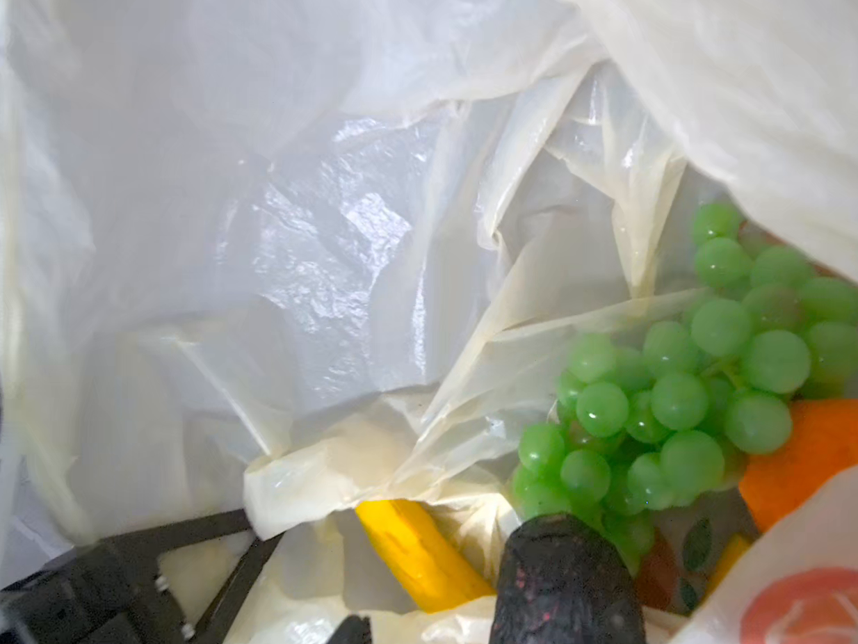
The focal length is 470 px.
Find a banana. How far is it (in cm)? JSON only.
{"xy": [420, 560], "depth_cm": 21.7}
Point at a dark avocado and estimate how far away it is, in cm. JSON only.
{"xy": [555, 639], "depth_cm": 12.5}
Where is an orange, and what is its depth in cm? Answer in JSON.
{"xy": [822, 452], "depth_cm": 14.2}
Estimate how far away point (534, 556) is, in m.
0.14
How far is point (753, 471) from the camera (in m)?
0.15
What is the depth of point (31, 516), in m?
0.17
